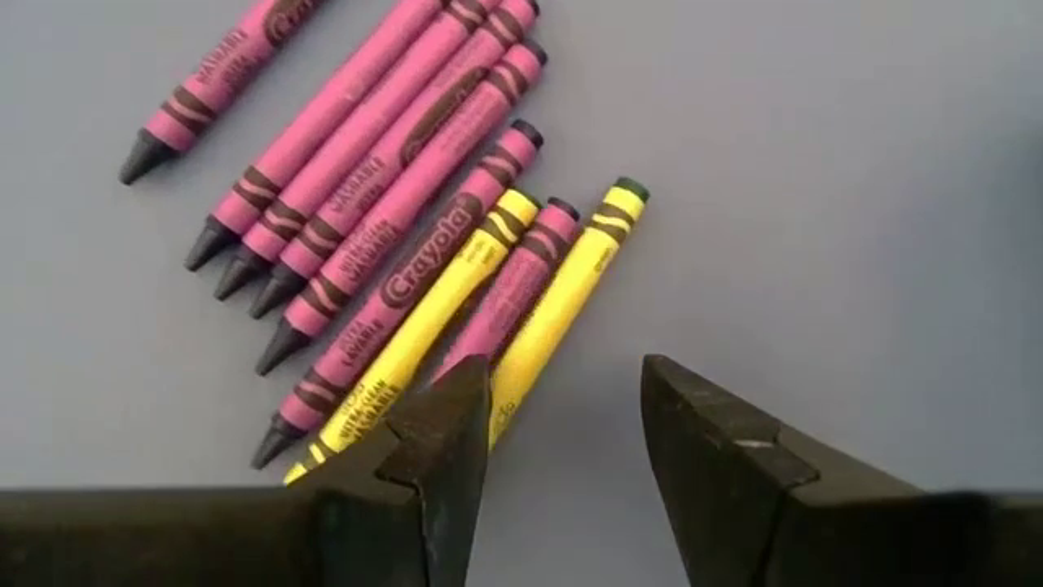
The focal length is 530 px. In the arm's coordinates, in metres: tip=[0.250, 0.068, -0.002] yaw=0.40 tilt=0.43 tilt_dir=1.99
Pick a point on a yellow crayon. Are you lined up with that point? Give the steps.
Yellow crayon: at (561, 302)
Spot straight below the gripper: (567, 379)
Gap right in the image ≈ -0.002 m
Gap up in the image ≈ 0.017 m
Image right, in the arm's axes = (cos(yaw), sin(yaw)) = (cos(0.40), sin(0.40)) = (0.921, 0.389)
Image up, in the arm's axes = (-sin(yaw), cos(yaw)) = (-0.389, 0.921)
Move = gap right * image right + gap up * image up = -0.002 * (0.921, 0.389) + 0.017 * (-0.389, 0.921) = (-0.008, 0.015) m
New position = tip + move = (0.250, 0.068) + (-0.008, 0.015) = (0.242, 0.083) m
Distance to move = sqrt((-0.008)^2 + 0.015^2) = 0.017 m
Lined up (within 0.02 m)? 0.017 < 0.02, so yes
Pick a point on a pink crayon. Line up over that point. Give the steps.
Pink crayon: at (496, 318)
Spot straight below the gripper: (567, 379)
Gap right in the image ≈ -0.015 m
Gap up in the image ≈ 0.013 m
Image right, in the arm's axes = (cos(yaw), sin(yaw)) = (cos(0.40), sin(0.40)) = (0.921, 0.389)
Image up, in the arm's axes = (-sin(yaw), cos(yaw)) = (-0.389, 0.921)
Move = gap right * image right + gap up * image up = -0.015 * (0.921, 0.389) + 0.013 * (-0.389, 0.921) = (-0.019, 0.006) m
New position = tip + move = (0.250, 0.068) + (-0.019, 0.006) = (0.231, 0.074) m
Distance to move = sqrt((-0.019)^2 + 0.006^2) = 0.01992 m
Lined up already (within 0.02 m)? 0.01992 < 0.02, so yes
